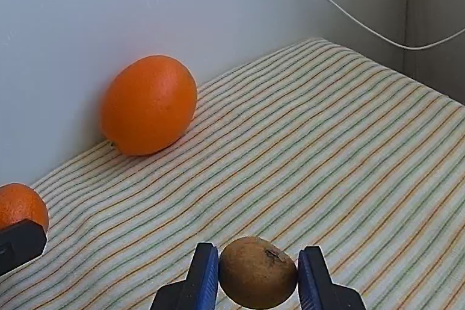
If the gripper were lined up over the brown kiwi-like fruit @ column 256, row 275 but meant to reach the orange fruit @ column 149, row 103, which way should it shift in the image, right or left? left
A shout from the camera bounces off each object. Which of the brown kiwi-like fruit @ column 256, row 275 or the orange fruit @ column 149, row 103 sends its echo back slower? the orange fruit
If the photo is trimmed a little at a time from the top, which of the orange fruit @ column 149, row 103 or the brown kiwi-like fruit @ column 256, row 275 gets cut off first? the orange fruit
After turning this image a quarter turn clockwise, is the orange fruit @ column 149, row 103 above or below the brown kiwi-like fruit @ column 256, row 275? above
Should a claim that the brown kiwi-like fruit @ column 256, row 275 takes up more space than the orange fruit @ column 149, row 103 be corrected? yes
